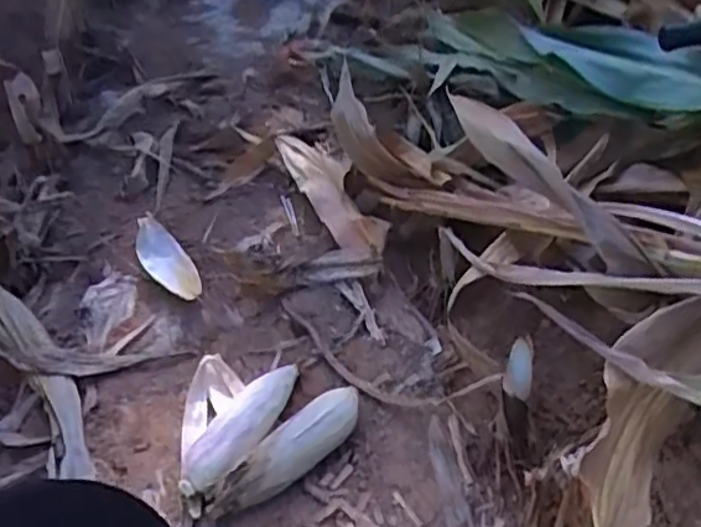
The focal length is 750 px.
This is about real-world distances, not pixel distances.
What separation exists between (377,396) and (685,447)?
0.358 meters

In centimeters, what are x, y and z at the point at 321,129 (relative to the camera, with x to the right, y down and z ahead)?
(-5.6, -25.5, 142.8)

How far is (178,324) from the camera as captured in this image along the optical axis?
1.044 m

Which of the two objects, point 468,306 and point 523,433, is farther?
point 468,306

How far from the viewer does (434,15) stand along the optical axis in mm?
1548

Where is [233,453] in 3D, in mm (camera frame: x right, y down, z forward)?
(-130, 210, 828)

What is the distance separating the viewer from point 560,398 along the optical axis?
0.917 m

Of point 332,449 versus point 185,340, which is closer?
point 332,449

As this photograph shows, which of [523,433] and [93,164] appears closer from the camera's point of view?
[523,433]

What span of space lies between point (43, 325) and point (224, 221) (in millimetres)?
333

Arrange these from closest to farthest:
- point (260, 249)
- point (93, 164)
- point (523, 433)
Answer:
point (523, 433)
point (260, 249)
point (93, 164)

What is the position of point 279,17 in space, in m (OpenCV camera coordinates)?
(-0.185, -0.637, 1.949)

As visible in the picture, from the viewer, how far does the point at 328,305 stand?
1070mm

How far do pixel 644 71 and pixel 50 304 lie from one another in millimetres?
874

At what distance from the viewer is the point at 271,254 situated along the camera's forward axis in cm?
114.6

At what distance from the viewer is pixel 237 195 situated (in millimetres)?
1248

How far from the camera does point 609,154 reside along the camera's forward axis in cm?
98.4

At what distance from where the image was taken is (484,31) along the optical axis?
1.341 meters

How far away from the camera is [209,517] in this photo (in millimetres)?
813

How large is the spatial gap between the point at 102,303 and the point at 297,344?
0.290 metres

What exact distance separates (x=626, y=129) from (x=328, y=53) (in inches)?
29.87

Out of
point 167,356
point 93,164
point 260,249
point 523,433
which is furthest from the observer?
point 93,164

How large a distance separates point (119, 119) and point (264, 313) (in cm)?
55.2
